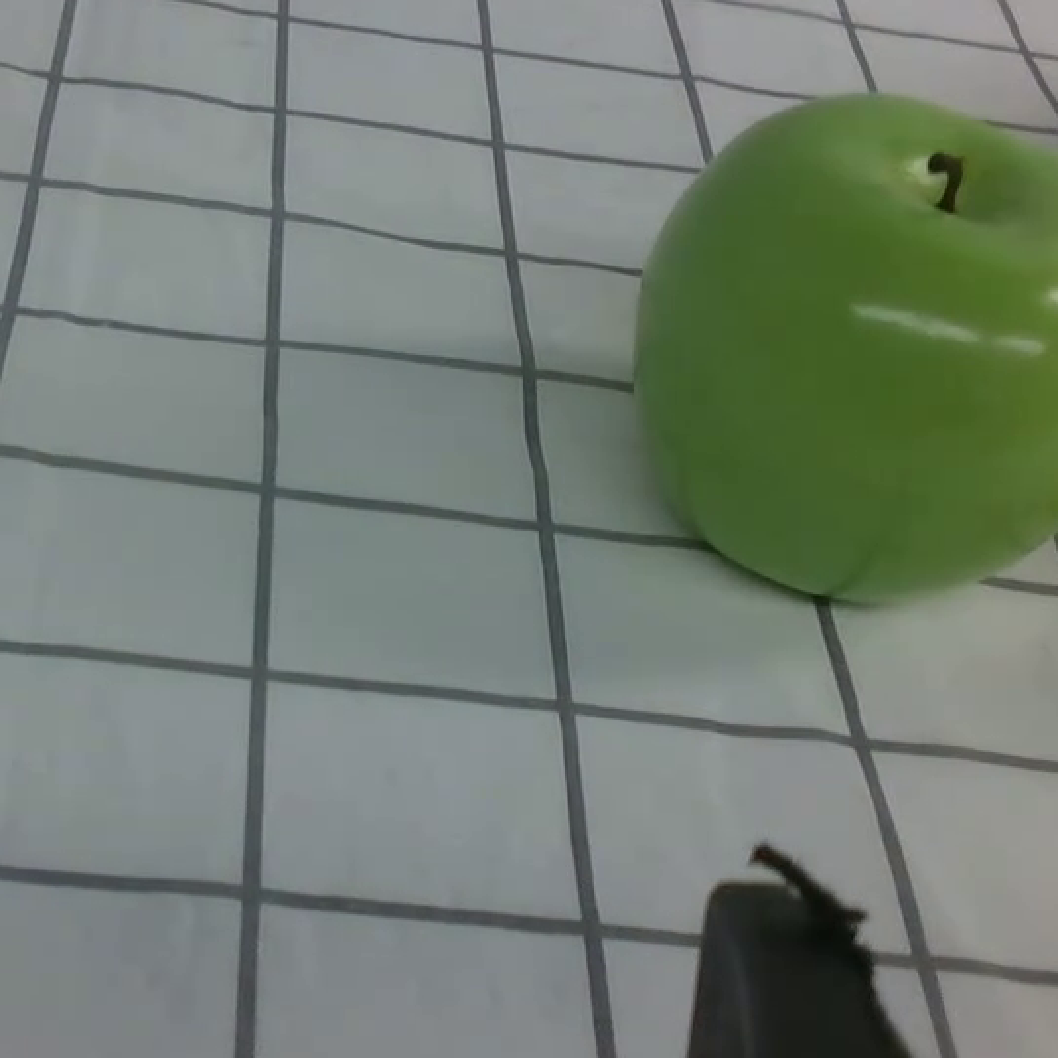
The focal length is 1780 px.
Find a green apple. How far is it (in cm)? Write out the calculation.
Position in the image: (899, 302)
Edges: (801, 589), (972, 122)
Size in the image = √((972 − 801)² + (589 − 122)²) = 497 px
True size ≈ 7.8 cm
Depth = focal length × true size / size in the image = 1780 × 7.8 / 497 = 27.9 cm
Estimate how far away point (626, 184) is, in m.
0.382
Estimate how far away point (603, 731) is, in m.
0.272
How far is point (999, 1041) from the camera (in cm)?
24.7
